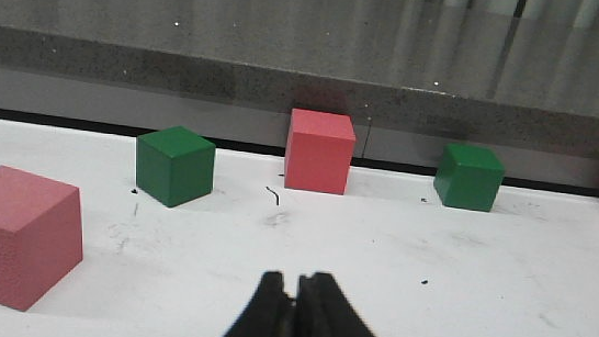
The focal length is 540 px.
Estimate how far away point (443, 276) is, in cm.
43.5
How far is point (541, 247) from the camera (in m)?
0.502
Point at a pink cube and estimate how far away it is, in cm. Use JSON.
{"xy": [15, 218], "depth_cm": 31.5}
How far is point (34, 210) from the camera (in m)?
0.326
